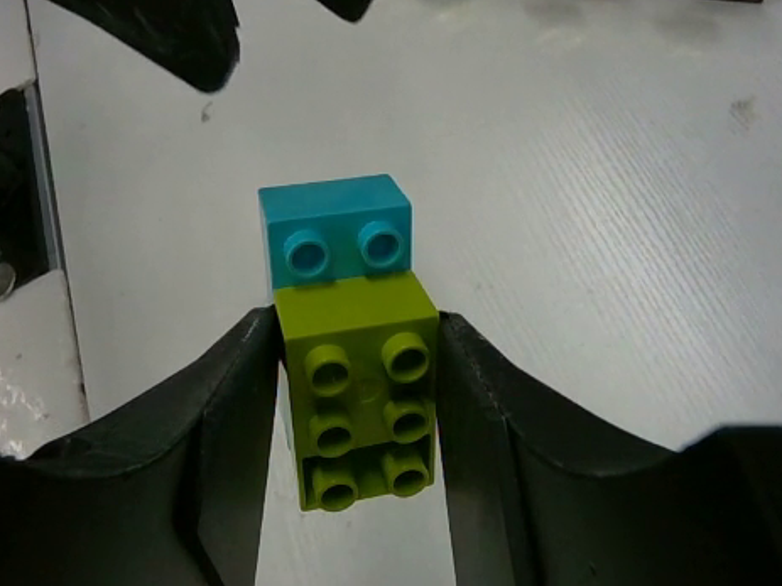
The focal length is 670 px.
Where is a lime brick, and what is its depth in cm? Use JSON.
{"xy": [358, 336], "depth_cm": 13.1}
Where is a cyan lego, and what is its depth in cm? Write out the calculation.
Pixel: (330, 230)
Endpoints: (266, 239), (410, 220)
Apparent size = sqrt((410 - 266)**2 + (239 - 220)**2) = 145 px
Physical size ~ 3.1 cm
Distance from the camera = focal length * physical size / apparent size = 670 * 3.1 / 145 = 14.3 cm
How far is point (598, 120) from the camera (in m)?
0.40
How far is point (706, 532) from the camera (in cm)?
3.8
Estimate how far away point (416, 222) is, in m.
0.41
